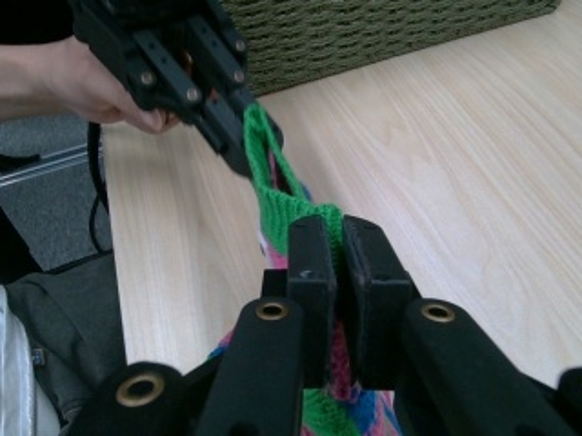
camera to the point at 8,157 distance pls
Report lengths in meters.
approximately 1.265 meters

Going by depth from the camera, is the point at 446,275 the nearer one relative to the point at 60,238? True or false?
true

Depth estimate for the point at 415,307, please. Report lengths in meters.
approximately 0.070 meters

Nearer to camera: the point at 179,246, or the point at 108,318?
the point at 179,246

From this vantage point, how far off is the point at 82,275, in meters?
approximately 0.401 meters

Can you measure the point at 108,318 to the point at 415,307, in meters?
approximately 0.372 meters

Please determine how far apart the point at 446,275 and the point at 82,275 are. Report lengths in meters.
approximately 0.346 meters

